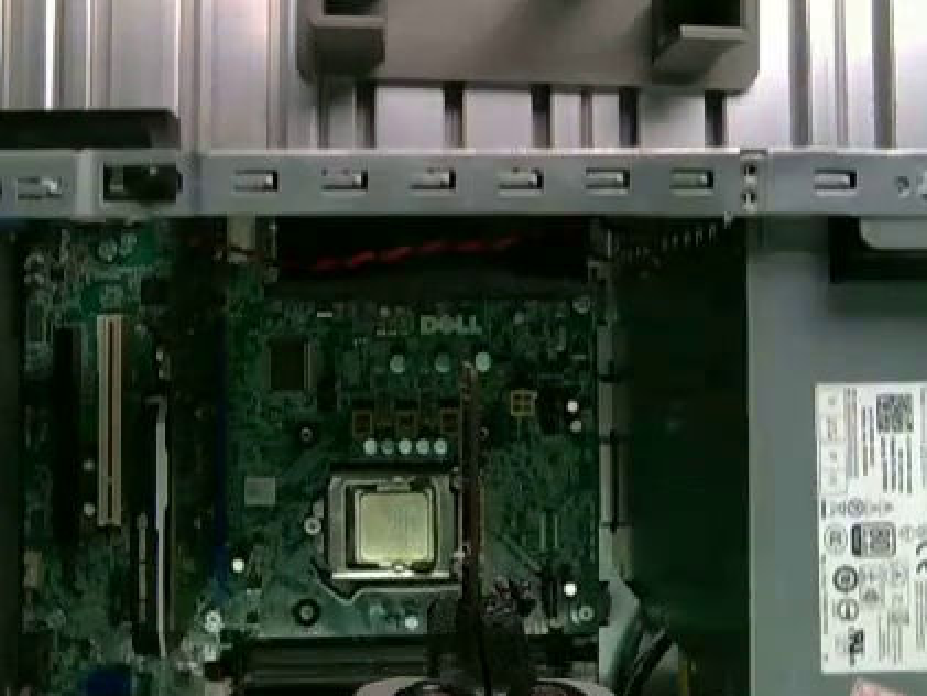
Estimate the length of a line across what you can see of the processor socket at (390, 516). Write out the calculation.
Real size ≈ 4.6 cm
Endpoints: (390, 470), (390, 580)
Apparent size = 580 − 470 = 110 px
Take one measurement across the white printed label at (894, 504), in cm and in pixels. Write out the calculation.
Real size ≈ 7.7 cm
Endpoints: (892, 385), (898, 671)
Apparent size = √((898 − 892)² + (671 − 385)²) = 286 px
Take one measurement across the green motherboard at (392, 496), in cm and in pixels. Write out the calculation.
Real size ≈ 24.3 cm
Endpoints: (25, 507), (597, 490)
Apparent size = √((597 − 25)² + (507 − 490)²) = 572 px
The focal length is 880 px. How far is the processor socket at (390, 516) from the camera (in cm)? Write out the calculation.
Depth = focal length × real size ÷ apparent size = 880 × 4.6 ÷ 110 = 36.8 cm
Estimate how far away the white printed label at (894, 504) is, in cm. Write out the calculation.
Depth = focal length × real size ÷ apparent size = 880 × 7.7 ÷ 286 = 23.7 cm
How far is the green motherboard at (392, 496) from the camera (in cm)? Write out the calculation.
Depth = focal length × real size ÷ apparent size = 880 × 24.3 ÷ 572 = 37.4 cm
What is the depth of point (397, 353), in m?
0.37
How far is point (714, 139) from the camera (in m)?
0.40
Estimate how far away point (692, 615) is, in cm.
28.0
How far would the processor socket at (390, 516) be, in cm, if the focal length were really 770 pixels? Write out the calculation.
Depth = focal length × real size ÷ apparent size = 770 × 4.6 ÷ 110 = 32.2 cm
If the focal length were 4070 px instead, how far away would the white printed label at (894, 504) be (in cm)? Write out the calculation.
Depth = focal length × real size ÷ apparent size = 4070 × 7.7 ÷ 286 = 109.6 cm
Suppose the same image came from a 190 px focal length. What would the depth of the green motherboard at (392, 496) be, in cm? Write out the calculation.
Depth = focal length × real size ÷ apparent size = 190 × 24.3 ÷ 572 = 8.1 cm
